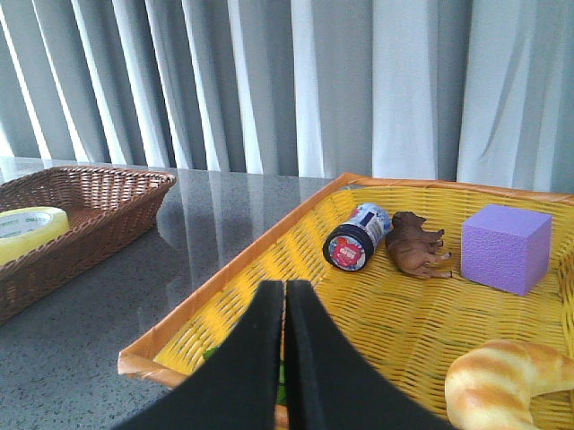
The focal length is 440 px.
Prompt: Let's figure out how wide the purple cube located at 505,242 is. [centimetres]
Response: Something like 8.2cm.

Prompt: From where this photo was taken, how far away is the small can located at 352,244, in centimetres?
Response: The depth is 44.3cm.

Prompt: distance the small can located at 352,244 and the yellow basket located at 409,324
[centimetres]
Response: 9.6cm or so.

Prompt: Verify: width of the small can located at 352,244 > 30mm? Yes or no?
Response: yes

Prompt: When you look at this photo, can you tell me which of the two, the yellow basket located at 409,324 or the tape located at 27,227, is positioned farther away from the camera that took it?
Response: The tape, I'd say.

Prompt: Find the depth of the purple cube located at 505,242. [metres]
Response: 0.399m or so.

